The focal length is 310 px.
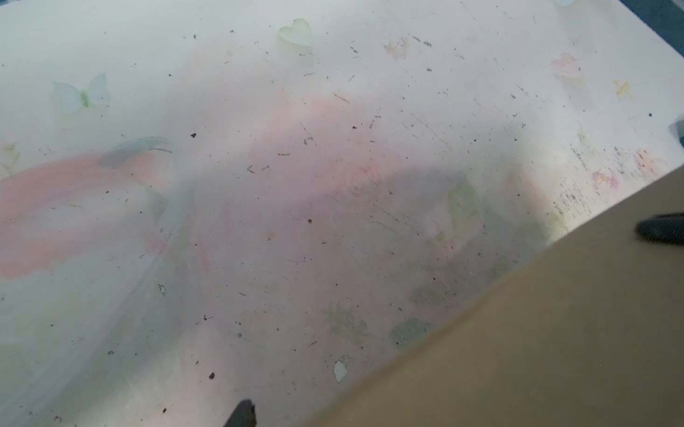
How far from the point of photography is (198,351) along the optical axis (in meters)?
0.20

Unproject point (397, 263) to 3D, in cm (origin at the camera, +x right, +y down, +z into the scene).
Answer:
(4.4, 3.9, 25.8)

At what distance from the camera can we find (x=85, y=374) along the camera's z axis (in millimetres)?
186

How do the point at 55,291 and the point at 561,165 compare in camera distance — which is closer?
the point at 55,291

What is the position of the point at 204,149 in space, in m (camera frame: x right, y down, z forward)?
(-0.117, -0.049, 0.257)

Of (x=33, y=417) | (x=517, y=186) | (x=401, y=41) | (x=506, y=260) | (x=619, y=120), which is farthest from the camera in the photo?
(x=619, y=120)

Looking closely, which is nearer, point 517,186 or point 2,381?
point 2,381

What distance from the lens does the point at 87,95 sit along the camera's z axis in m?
0.25

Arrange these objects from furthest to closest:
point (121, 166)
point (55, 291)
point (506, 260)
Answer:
1. point (506, 260)
2. point (121, 166)
3. point (55, 291)

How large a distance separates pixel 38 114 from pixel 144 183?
0.342 ft

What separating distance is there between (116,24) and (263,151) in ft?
0.59

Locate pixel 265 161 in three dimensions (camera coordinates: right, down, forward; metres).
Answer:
(-0.067, -0.040, 0.265)

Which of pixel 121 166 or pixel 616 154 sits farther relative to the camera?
pixel 616 154

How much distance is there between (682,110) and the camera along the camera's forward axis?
396mm

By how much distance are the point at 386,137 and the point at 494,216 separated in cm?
11.7

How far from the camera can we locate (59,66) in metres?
0.26

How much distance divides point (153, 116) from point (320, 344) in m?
0.22

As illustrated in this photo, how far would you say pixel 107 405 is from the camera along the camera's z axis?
0.18 metres

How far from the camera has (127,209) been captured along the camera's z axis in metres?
0.23

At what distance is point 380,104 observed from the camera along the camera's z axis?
1.019 ft

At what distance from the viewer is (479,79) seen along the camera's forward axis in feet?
1.14

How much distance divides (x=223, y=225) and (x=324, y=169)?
94 millimetres

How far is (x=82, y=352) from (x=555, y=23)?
556 mm
